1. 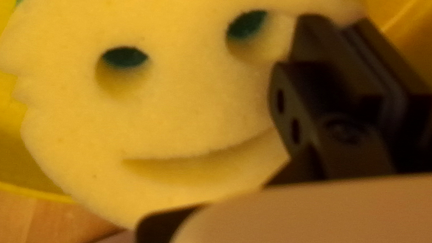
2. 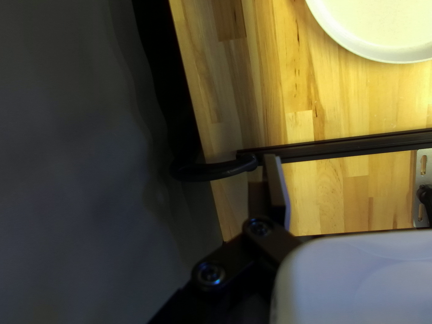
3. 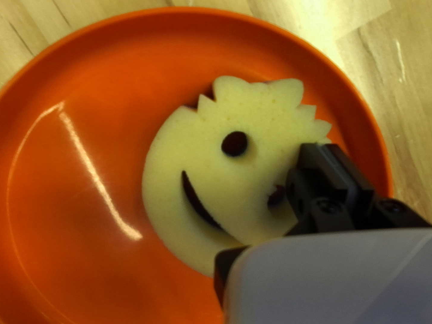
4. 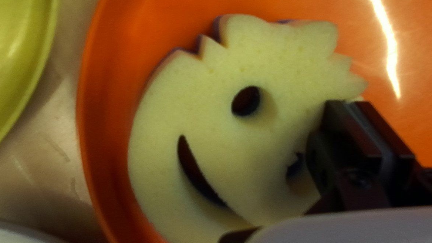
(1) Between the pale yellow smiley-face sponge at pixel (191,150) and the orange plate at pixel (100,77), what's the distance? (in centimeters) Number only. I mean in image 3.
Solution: 7
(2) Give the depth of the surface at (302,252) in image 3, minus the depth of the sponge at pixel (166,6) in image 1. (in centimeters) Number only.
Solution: -7
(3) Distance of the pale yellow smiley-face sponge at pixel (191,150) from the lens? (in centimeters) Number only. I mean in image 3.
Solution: 16
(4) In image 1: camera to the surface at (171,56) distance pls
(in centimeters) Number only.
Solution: 15
